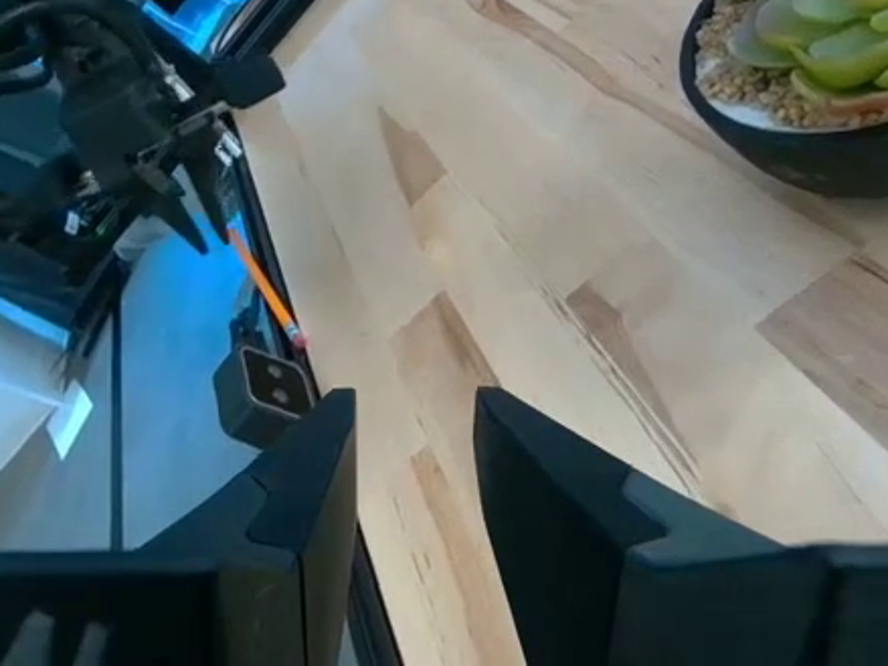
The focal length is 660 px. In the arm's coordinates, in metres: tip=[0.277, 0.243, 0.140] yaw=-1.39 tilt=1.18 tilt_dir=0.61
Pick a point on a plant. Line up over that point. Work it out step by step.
Plant: at (870, 11)
Where the gripper would land: (753, 576)
Gap right in the picture ≈ 0.091 m
Gap up in the picture ≈ 0.106 m
Picture right, in the arm's axes = (cos(yaw), sin(yaw)) = (cos(-1.39), sin(-1.39)) = (0.180, -0.984)
Picture up, in the arm's axes = (-sin(yaw), cos(yaw)) = (0.984, 0.180)
Move = gap right × picture right + gap up × picture up = 0.091 × (0.180, -0.984) + 0.106 × (0.984, 0.180) = (0.121, -0.070) m
Goal = tip + move = (0.277, 0.243) + (0.121, -0.070) = (0.398, 0.173) m
Length of the move = √(0.121² + (-0.070)²) = 0.140 m
Already lined up (within 0.02 m)? 0.140 ≥ 0.02, so no
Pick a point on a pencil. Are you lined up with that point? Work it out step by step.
Pencil: at (259, 274)
Where the gripper would land: (753, 576)
Gap right in the picture ≈ -0.249 m
Gap up in the picture ≈ 0.248 m
Picture right, in the arm's axes = (cos(yaw), sin(yaw)) = (cos(-1.39), sin(-1.39)) = (0.180, -0.984)
Picture up, in the arm's axes = (-sin(yaw), cos(yaw)) = (0.984, 0.180)
Move = gap right × picture right + gap up × picture up = -0.249 × (0.180, -0.984) + 0.248 × (0.984, 0.180) = (0.199, 0.290) m
Goal = tip + move = (0.277, 0.243) + (0.199, 0.290) = (0.476, 0.533) m
Length of the move = √(0.199² + 0.290²) = 0.352 m
Lined up (within 0.02 m)? 0.352 ≥ 0.02, so no
